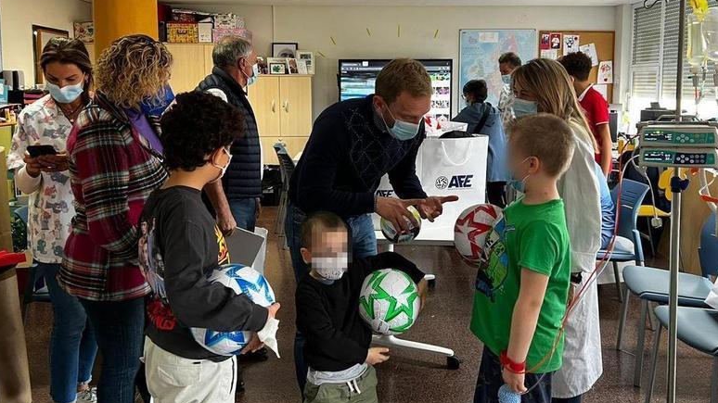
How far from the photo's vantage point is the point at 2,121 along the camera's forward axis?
504cm

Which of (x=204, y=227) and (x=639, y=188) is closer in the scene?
(x=204, y=227)

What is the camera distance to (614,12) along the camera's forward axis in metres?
9.87

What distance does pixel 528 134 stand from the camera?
184cm

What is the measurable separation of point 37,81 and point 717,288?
288 inches

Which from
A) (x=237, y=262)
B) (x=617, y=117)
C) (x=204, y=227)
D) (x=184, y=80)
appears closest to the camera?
(x=204, y=227)

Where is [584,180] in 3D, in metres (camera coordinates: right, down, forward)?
(0.67, -0.06, 2.05)

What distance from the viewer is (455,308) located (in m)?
4.40

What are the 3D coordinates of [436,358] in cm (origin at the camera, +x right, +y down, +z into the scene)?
(40, 81, 360)

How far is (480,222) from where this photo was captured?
7.06 ft

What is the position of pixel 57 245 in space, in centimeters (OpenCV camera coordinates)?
(-112, 17, 262)

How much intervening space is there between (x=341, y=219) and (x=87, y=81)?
119cm

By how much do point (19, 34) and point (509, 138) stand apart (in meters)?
7.07

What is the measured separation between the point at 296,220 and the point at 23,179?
105cm

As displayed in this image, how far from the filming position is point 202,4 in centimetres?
981

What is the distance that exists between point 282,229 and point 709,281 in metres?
4.42

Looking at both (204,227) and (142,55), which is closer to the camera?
(204,227)

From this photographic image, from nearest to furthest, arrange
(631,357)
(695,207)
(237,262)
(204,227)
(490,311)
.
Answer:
(204,227), (490,311), (237,262), (631,357), (695,207)

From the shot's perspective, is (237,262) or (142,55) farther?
(237,262)

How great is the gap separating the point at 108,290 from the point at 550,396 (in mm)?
1321

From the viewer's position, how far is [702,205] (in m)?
4.57

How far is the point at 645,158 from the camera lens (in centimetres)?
184

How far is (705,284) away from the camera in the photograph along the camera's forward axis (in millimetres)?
3128
